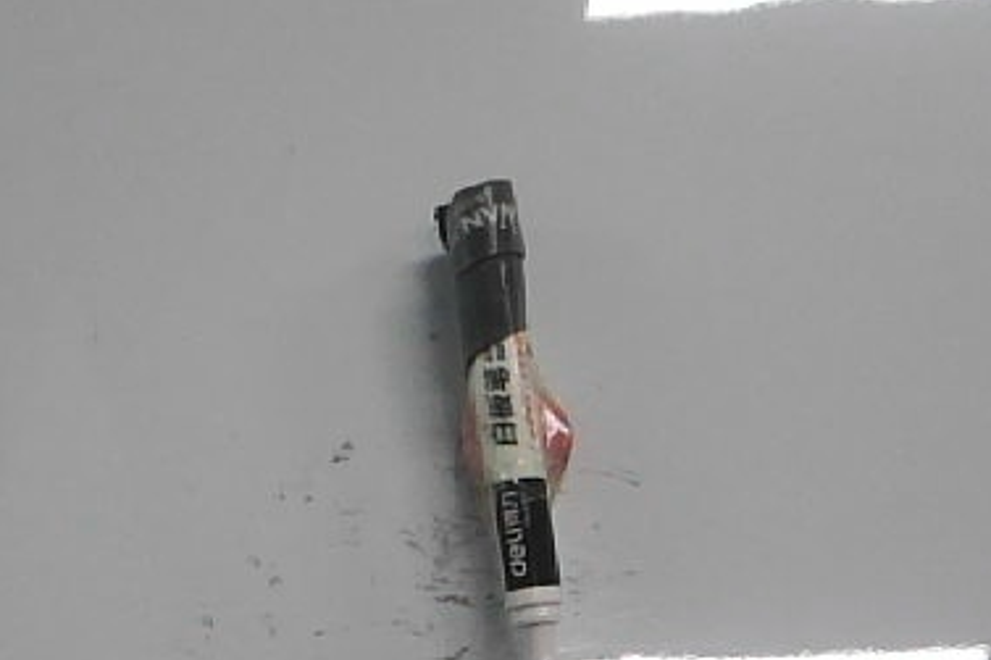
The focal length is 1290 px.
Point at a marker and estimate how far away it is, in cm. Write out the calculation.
Location: (524, 437)
Edge pixels: (462, 190), (559, 613)
Apparent span = √((559 - 462)² + (613 - 190)²) = 434 px
Physical span ≈ 11.3 cm
Depth = focal length · physical span / apparent span = 1290 · 11.3 / 434 = 33.6 cm
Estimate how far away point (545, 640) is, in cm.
32.2
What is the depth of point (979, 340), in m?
0.357
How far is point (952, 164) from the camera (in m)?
0.367
